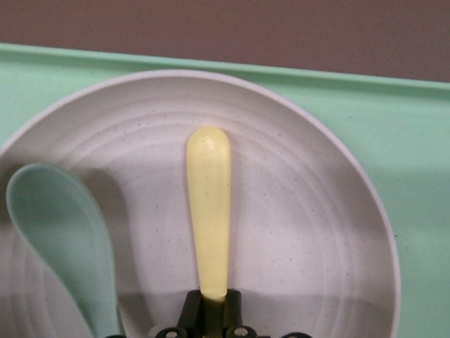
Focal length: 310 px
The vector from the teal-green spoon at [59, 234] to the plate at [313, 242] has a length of 123 millimetres.
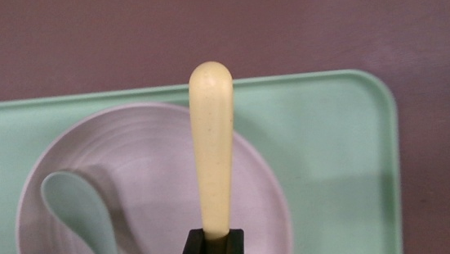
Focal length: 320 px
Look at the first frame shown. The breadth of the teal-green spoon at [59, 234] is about 33 millimetres.
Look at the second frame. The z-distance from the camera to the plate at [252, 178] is 239 millimetres.
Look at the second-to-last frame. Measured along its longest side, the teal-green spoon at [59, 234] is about 73 millimetres.
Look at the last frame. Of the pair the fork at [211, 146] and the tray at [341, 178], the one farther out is the tray.
